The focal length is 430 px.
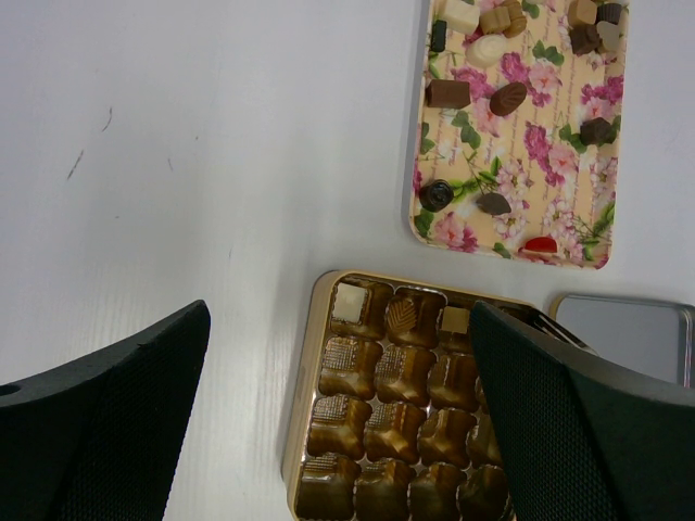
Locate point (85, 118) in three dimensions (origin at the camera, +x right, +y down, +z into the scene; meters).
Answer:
(-0.191, -0.104, 0.306)

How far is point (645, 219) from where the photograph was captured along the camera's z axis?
437 mm

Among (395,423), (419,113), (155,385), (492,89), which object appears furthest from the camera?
(492,89)

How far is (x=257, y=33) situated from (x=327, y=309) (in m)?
0.23

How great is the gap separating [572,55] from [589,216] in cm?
16.0

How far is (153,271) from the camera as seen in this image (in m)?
0.32

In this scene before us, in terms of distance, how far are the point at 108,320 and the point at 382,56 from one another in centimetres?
30.6

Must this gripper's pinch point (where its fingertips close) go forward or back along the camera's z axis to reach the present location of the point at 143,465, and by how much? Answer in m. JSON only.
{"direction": "back", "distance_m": 0.048}

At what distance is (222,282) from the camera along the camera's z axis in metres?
0.33

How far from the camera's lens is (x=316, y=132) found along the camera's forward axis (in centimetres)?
35.0

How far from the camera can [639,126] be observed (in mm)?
438

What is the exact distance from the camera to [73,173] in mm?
303

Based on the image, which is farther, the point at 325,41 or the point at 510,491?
the point at 325,41

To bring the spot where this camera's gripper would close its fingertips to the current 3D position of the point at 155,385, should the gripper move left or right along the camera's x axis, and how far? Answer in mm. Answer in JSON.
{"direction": "left", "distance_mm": 45}

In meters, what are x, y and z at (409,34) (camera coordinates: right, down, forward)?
(0.054, -0.202, 0.374)

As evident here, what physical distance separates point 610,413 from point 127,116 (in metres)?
0.35

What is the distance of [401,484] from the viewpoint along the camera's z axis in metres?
0.32

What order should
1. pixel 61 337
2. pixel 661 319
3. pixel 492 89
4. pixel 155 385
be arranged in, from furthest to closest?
pixel 661 319
pixel 492 89
pixel 61 337
pixel 155 385

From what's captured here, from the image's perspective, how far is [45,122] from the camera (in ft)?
0.98

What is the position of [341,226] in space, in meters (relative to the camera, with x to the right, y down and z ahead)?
(-0.006, -0.030, 0.353)

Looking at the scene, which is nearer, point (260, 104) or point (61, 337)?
point (61, 337)

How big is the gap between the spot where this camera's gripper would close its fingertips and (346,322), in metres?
0.18

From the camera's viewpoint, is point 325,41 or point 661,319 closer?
point 325,41

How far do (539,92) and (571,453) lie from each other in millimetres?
402

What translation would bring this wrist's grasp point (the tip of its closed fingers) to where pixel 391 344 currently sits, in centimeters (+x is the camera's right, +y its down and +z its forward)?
(3.7, 4.6, 18.8)

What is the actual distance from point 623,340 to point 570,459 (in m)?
0.41

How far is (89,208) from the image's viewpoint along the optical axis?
1.001ft
